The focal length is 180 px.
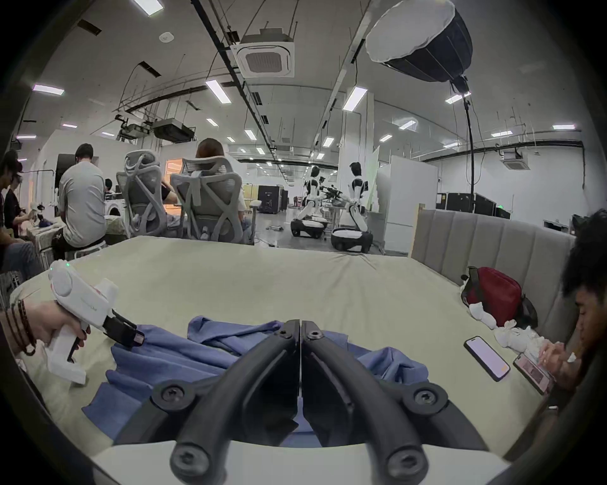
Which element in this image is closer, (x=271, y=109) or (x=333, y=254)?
(x=333, y=254)

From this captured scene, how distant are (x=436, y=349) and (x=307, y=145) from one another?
8489 millimetres

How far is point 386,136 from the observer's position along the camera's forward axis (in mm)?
5713

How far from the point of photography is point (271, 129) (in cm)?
694.3

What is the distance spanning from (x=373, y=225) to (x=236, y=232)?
2998 mm

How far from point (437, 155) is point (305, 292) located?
8543mm

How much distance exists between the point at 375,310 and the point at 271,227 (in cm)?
414.9

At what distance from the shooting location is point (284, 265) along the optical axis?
79.4cm

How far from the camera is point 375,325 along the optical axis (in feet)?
1.353

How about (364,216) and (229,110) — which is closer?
(364,216)

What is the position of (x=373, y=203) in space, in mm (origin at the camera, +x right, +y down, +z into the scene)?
(1418, -798, 3425)

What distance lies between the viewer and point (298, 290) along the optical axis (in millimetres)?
573

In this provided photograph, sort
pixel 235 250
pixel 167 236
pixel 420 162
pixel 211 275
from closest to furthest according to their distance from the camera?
pixel 211 275 < pixel 235 250 < pixel 167 236 < pixel 420 162

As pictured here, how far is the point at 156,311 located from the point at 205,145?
3.289 ft

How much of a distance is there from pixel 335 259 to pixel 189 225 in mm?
1084

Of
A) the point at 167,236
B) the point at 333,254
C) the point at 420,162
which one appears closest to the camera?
the point at 333,254

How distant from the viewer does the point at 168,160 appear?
5274 millimetres

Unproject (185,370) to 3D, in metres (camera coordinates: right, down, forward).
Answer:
(-0.188, 0.204, 0.197)

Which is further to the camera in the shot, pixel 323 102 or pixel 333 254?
pixel 323 102

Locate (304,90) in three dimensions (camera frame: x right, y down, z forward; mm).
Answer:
(33, -5312, 4788)

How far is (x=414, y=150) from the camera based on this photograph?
236.36 inches

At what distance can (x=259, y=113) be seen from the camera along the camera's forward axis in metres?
6.004

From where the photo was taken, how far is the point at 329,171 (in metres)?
7.244
